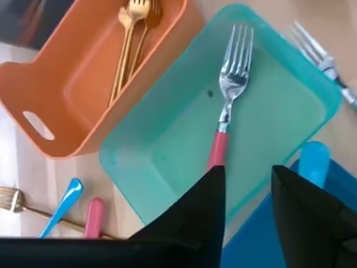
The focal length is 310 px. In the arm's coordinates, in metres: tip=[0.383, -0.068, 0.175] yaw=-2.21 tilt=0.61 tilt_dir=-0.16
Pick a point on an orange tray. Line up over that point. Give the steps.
Orange tray: pixel (55, 93)
Where the gripper would land: (292, 180)
Gap right in the image ~ -0.267 m
Gap up in the image ~ 0.102 m
Image right, in the arm's axes = (cos(yaw), sin(yaw)) = (cos(-2.21), sin(-2.21)) = (-0.597, -0.803)
Image up, in the arm's axes = (-sin(yaw), cos(yaw)) = (0.803, -0.597)
Move = gap right * image right + gap up * image up = -0.267 * (-0.597, -0.803) + 0.102 * (0.803, -0.597) = (0.241, 0.154) m
New position = tip + move = (0.383, -0.068) + (0.241, 0.154) = (0.624, 0.086) m
Distance to move = sqrt(0.241**2 + 0.154**2) = 0.286 m
Lined up before moving (within 0.02 m)? 0.286 >= 0.02, so no
